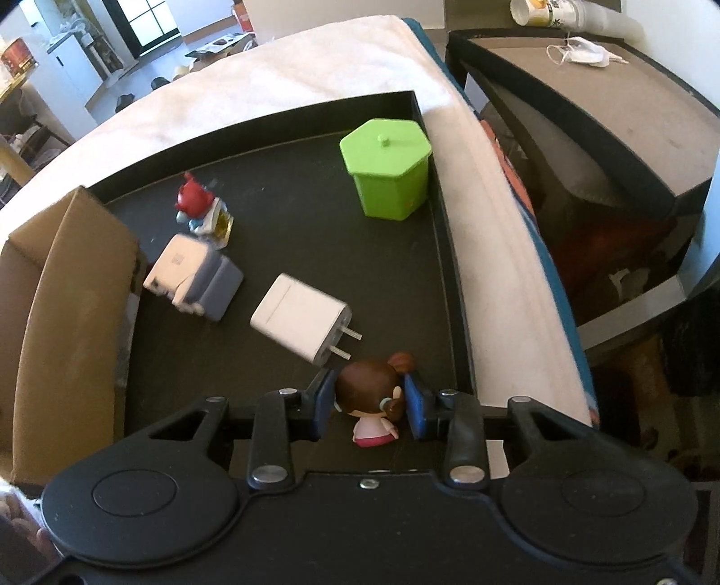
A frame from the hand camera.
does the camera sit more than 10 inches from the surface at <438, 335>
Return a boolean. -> false
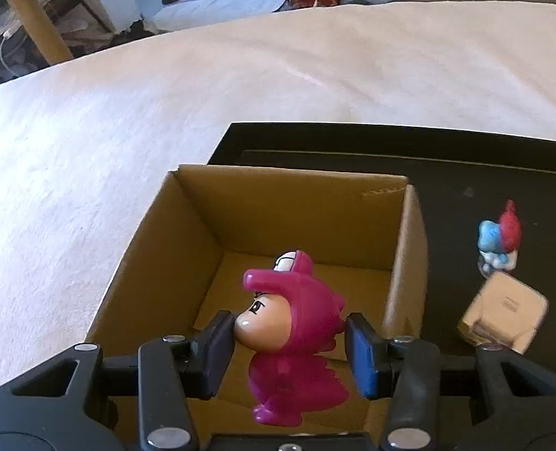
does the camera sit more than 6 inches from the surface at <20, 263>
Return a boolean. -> true
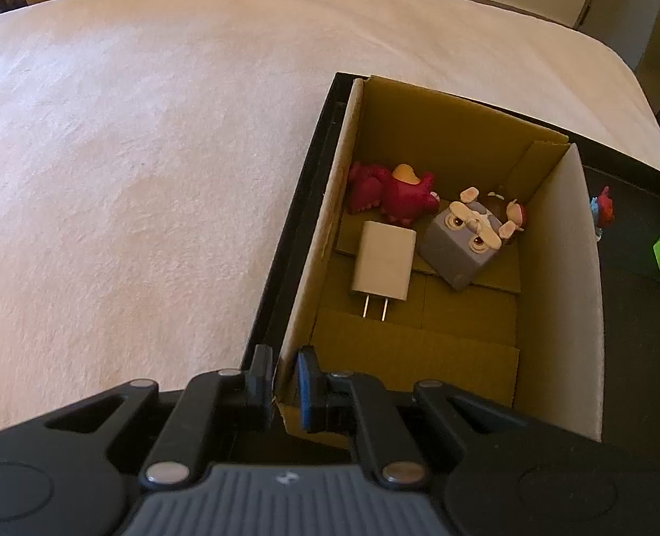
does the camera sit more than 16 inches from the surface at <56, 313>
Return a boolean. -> false
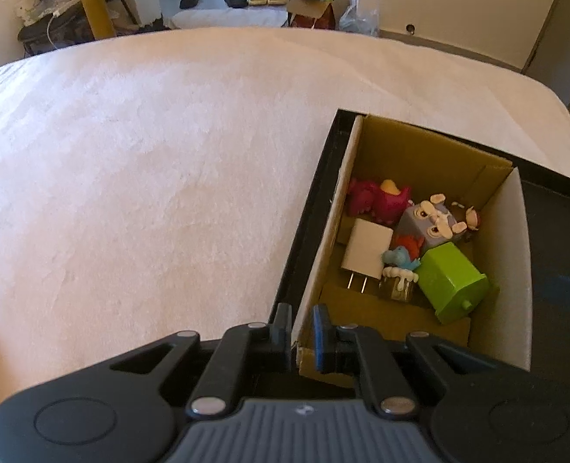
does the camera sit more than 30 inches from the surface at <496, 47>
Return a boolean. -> true
